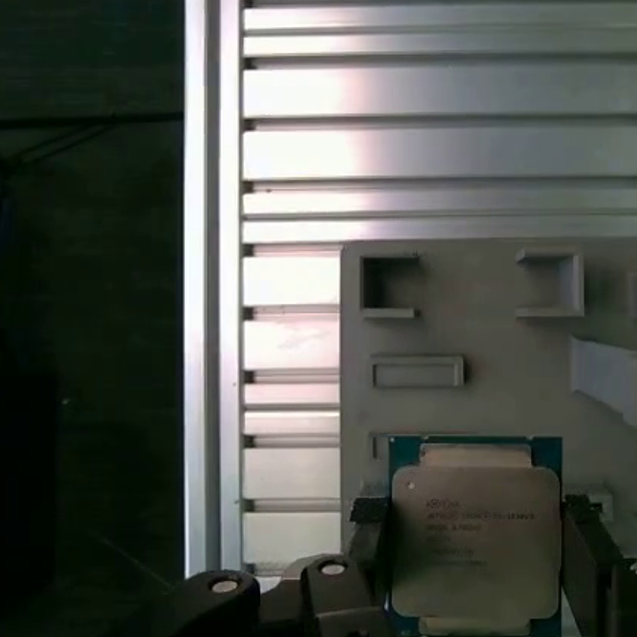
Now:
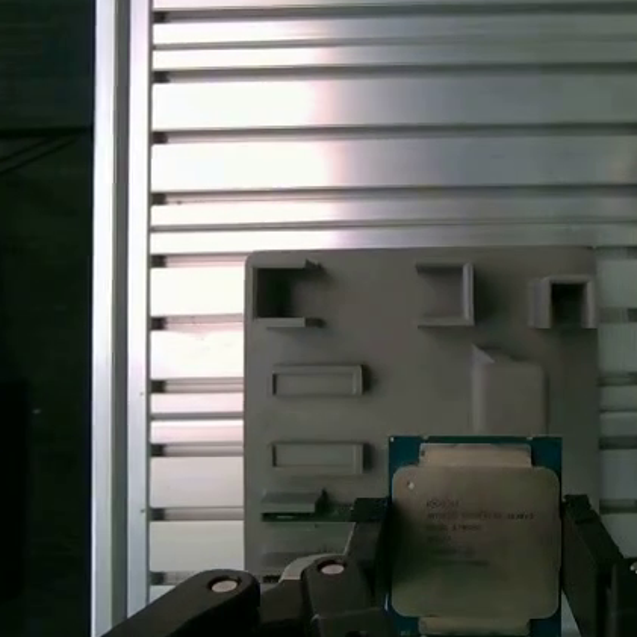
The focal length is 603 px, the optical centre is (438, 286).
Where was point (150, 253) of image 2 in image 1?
[242, 242]
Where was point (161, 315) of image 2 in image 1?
[251, 305]
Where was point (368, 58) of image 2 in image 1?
[463, 45]
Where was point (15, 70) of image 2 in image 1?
[44, 59]
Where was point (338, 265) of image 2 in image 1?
[437, 255]
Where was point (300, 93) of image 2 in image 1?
[394, 80]
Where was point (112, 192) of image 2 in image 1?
[204, 180]
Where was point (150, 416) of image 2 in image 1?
[243, 407]
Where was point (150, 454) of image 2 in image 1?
[243, 445]
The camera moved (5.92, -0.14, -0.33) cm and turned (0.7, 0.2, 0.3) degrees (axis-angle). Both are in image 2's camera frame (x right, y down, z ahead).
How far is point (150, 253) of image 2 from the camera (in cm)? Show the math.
Same point in image 1: (242, 242)
Lens distortion: small
With the camera's turn undone = (242, 242) rotated by (-0.7, -0.2, -0.3) degrees = (240, 250)
Disparity in x = 240 - 150 = 90 px
Pixels from centre = 240 - 438 = -198 px
Depth = (focal length · move right - pixels from centre · move ahead) / disparity = (603 · 5.92 - (-198) · (-0.33)) / 90 = (3569.76 - 65.34) / 90 = 3504.42 / 90 = 38.9 cm
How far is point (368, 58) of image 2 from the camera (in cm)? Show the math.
Same point in image 1: (463, 45)
Lens distortion: small
With the camera's turn undone = (463, 45) rotated by (-0.7, -0.2, -0.3) degrees = (460, 53)
Disparity in x = 460 - 368 = 92 px
Pixels from centre = 460 - 438 = 22 px
Depth = (focal length · move right - pixels from centre · move ahead) / disparity = (603 · 5.92 - 22 · (-0.33)) / 92 = (3569.76 - (-7.26)) / 92 = 3577.02 / 92 = 38.9 cm
